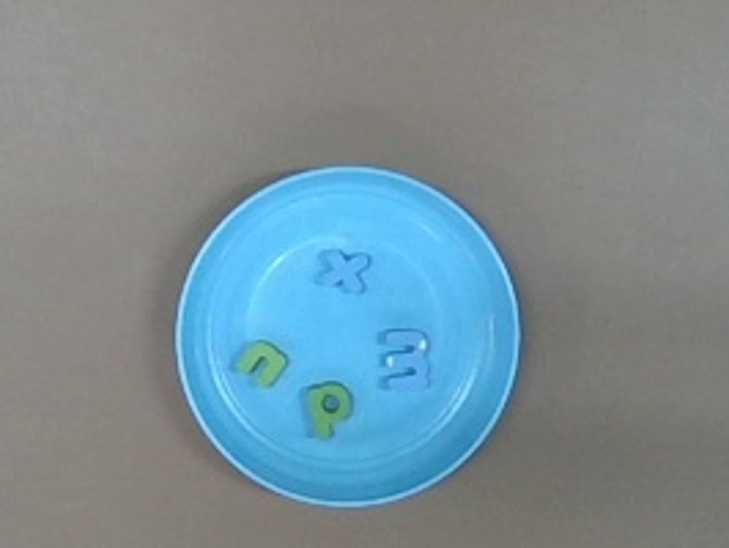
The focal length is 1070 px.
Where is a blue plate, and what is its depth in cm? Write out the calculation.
Position in the image: (349, 335)
Edges: (179, 337), (519, 337)
Apparent size = 519 - 179 = 340 px
Actual size ≈ 20.1 cm
Distance = focal length * actual size / apparent size = 1070 * 20.1 / 340 = 63.3 cm
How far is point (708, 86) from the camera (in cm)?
64.5
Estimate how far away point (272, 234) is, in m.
0.63
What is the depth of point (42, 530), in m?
0.65
